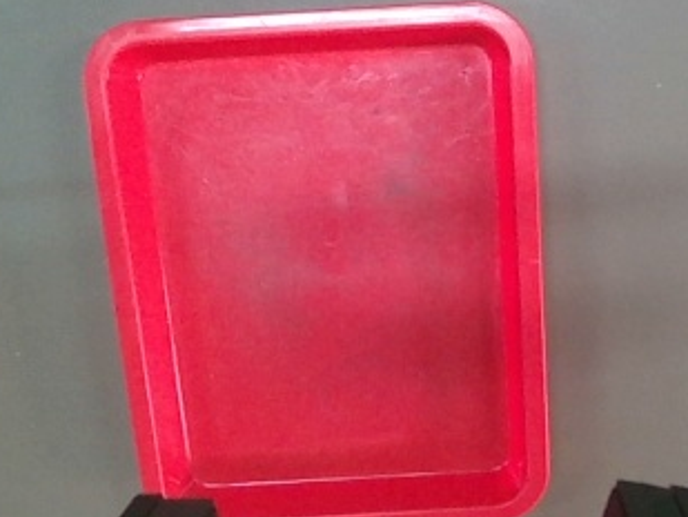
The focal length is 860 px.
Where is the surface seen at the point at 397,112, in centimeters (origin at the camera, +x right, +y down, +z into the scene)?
(3.4, -9.1, 53.8)

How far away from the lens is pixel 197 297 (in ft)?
1.912

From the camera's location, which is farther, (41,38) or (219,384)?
(219,384)

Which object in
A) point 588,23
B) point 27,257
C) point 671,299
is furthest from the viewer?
point 27,257

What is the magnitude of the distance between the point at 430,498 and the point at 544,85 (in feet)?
0.920

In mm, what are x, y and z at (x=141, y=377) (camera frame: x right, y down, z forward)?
(-126, 75, 571)

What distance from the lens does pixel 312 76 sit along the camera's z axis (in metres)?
0.539

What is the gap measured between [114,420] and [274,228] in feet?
0.573

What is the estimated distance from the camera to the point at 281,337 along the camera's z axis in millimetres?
583

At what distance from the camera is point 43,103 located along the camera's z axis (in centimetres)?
56.5

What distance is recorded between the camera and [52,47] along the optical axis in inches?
21.90

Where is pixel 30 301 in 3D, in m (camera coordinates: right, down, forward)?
(-0.202, 0.028, 0.598)

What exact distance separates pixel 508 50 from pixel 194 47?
0.616 feet

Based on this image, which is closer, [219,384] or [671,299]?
[671,299]

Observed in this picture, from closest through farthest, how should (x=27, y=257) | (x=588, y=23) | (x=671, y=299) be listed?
(x=588, y=23)
(x=671, y=299)
(x=27, y=257)

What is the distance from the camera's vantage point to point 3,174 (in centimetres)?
57.9

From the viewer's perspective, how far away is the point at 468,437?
58.4 cm

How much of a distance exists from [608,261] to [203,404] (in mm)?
286

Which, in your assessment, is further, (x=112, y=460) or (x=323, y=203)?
(x=112, y=460)

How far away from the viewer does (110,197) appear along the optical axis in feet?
1.786

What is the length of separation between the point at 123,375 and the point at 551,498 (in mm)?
302

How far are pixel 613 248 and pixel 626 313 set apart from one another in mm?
45

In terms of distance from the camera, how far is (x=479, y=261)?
0.554m
